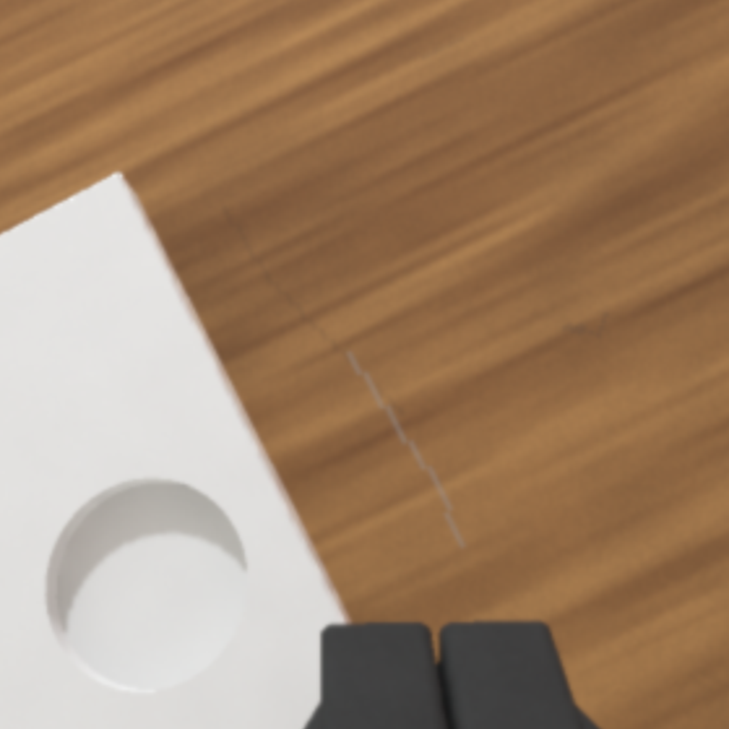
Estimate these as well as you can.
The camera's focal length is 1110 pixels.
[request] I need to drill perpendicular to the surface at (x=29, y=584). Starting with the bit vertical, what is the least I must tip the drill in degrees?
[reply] 1°
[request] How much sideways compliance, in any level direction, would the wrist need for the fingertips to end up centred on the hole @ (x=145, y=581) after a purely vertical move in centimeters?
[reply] 3.8 centimetres
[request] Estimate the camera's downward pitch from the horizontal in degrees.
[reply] 74°
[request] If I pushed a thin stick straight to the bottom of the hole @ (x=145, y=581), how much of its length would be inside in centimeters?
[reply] 0.4 centimetres
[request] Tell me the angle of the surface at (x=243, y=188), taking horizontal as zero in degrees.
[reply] 0°
